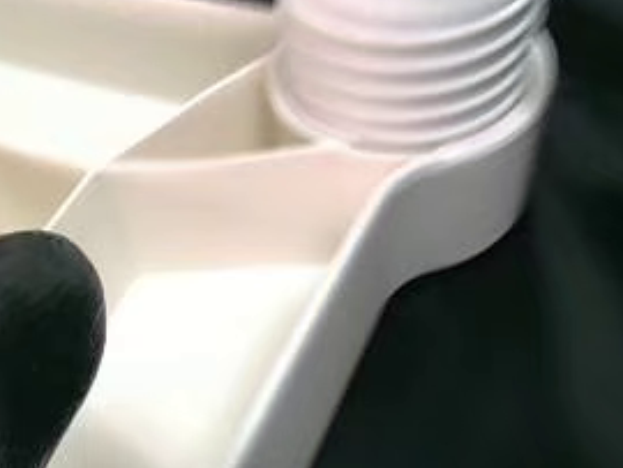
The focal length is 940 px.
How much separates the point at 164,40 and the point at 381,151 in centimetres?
7.3

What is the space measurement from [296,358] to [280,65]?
67 millimetres

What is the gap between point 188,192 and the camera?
18.4cm

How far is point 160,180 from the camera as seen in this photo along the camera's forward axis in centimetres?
18.3

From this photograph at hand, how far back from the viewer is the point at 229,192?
0.185 metres

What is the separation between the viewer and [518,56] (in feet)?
0.602

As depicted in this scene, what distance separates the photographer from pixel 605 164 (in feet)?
0.739

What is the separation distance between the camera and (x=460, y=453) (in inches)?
6.94

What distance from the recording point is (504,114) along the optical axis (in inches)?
7.42

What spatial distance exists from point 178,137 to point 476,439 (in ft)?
0.277

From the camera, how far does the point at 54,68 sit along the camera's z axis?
24.8 cm

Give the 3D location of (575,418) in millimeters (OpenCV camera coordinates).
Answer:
(50, 35, 181)

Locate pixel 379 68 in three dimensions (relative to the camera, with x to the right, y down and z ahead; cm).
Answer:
(1.3, -3.1, 17.6)

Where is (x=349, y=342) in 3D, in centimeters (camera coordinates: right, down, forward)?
(0.7, 2.1, 18.1)

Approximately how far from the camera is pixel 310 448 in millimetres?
172

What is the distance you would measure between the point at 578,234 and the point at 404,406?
61 millimetres

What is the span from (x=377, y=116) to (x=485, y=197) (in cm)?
3.1

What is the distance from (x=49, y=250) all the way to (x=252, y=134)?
0.117 metres
